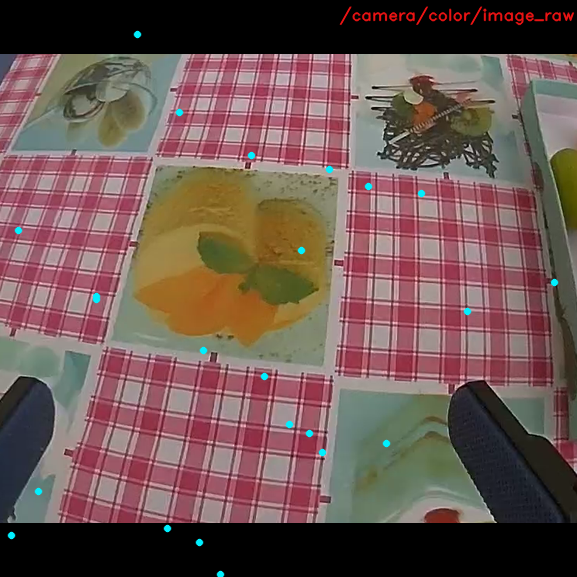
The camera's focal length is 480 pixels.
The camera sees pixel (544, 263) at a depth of 25.8 centimetres.
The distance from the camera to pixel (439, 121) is 29.8 centimetres.
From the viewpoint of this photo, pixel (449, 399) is 23.2 centimetres away.
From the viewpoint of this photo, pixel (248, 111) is 30.5 centimetres away.
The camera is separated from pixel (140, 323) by 25.0 centimetres.
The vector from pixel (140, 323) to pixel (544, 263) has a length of 23.6 centimetres.
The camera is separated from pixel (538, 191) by 27.6 centimetres.
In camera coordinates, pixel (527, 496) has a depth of 7.4 centimetres.
